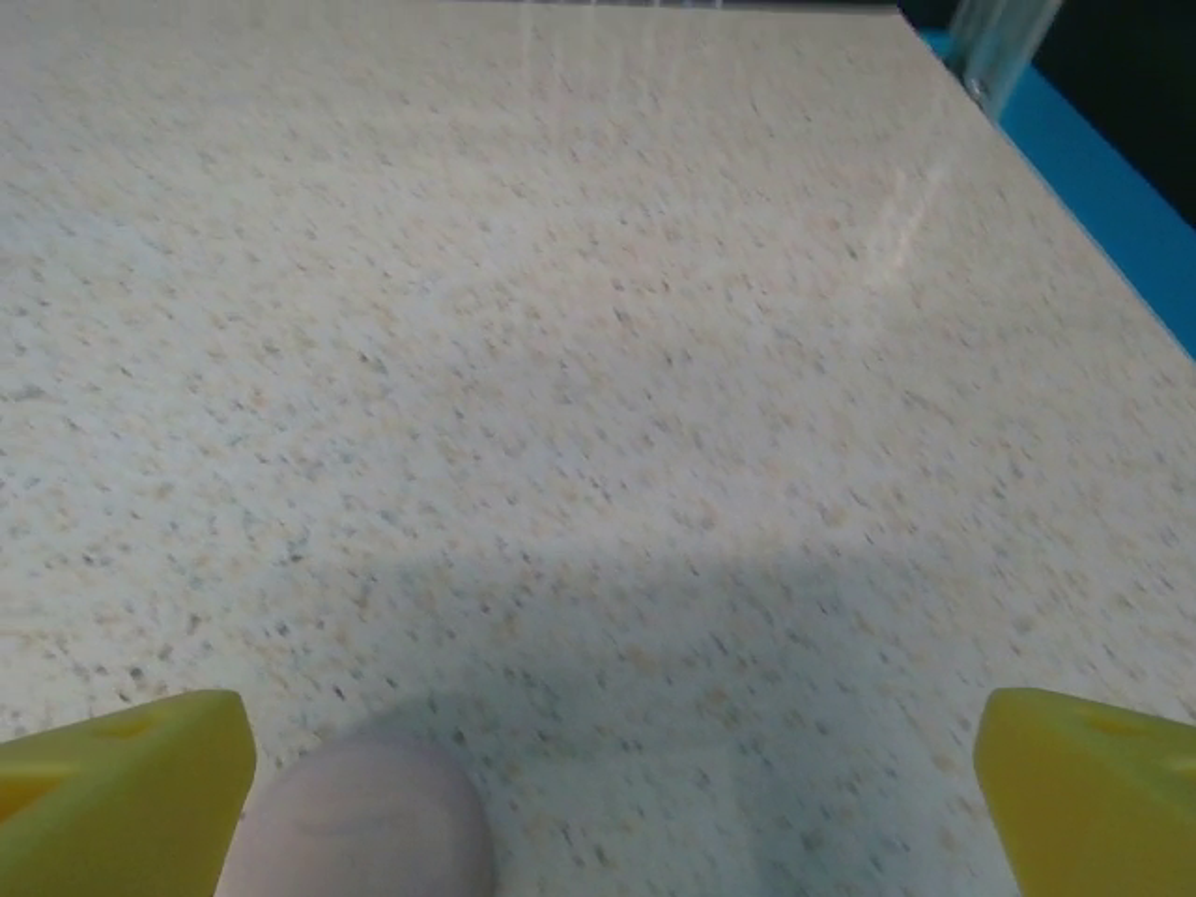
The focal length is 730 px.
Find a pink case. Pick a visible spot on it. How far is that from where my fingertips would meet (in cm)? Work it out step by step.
Where the fingertips would meet: at (611, 727), depth ≈ 9.3 cm
Pink case: at (365, 823), depth ≈ 13.6 cm
Forward = object depth − fingertip depth = 13.6 − 9.3 = 4.3 cm
Right of the fingertips ≈ -4.6 cm
Down from the fingertips ≈ 3.4 cm
Distance = √(forward² + right² + down²) = √(4.3² + (-4.6)² + 3.4²) = 7.2 cm
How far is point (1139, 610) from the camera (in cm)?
20.3
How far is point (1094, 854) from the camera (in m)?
0.07
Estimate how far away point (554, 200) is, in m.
0.29
